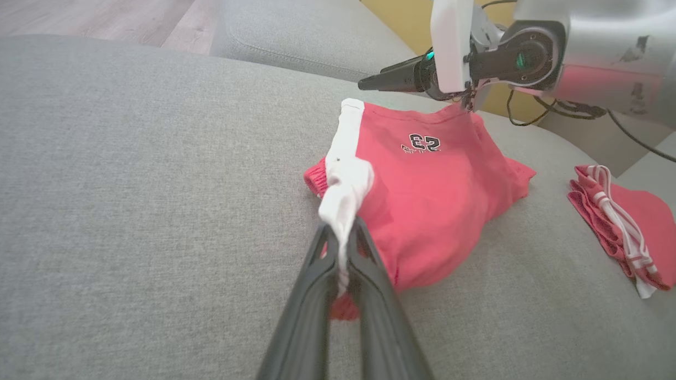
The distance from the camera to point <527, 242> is 263 millimeters.
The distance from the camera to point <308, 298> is 66 millimeters.
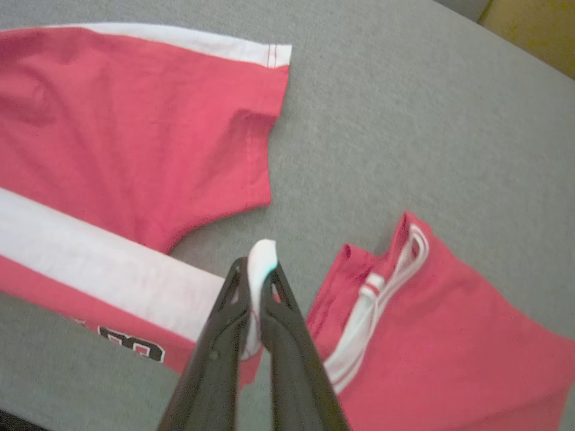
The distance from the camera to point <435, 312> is 209 millimeters.
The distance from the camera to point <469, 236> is 256 millimeters.
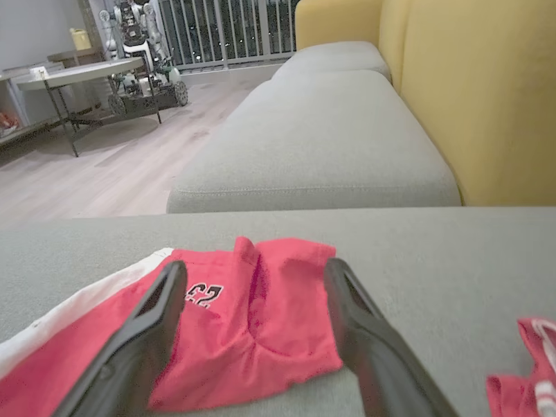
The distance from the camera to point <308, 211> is 477 millimeters.
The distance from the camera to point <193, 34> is 4065 millimeters.
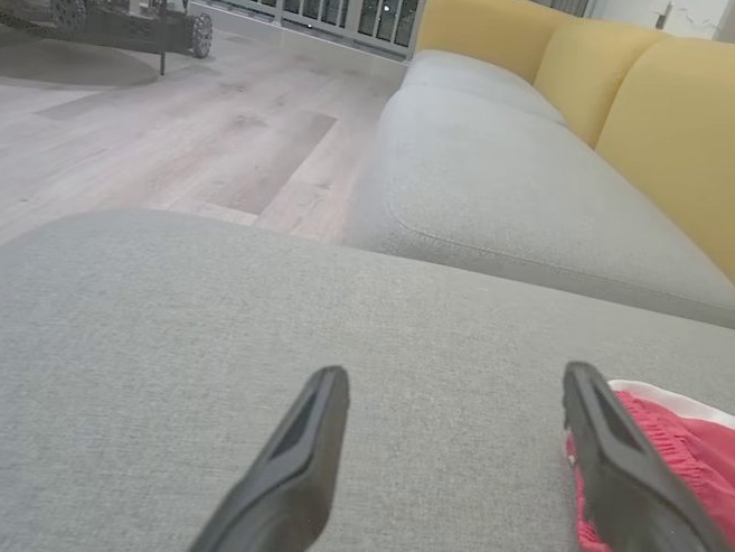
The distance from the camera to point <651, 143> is 1278 millimeters.
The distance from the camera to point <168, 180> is 1520 millimeters.
